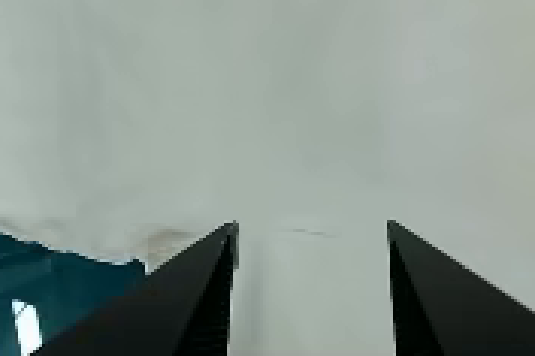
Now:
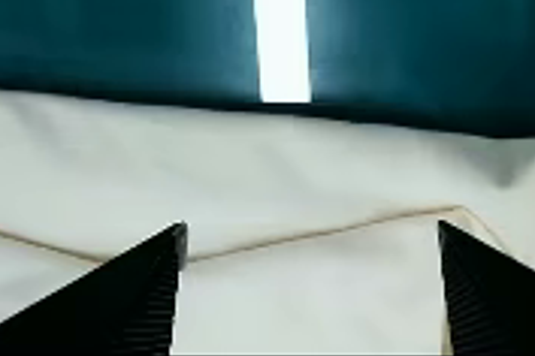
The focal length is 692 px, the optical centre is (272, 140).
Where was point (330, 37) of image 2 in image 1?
out of view
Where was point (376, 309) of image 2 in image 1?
out of view
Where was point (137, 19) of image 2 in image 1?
out of view
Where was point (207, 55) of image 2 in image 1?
out of view
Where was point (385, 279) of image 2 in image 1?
out of view
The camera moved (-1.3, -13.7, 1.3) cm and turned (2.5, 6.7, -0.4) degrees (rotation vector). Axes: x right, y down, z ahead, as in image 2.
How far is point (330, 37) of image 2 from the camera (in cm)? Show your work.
Same point in image 1: out of view, so can't triangulate
Depth ~ 27.1 cm
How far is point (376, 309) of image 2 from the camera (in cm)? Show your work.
Same point in image 1: out of view, so can't triangulate
Depth ~ 29.4 cm
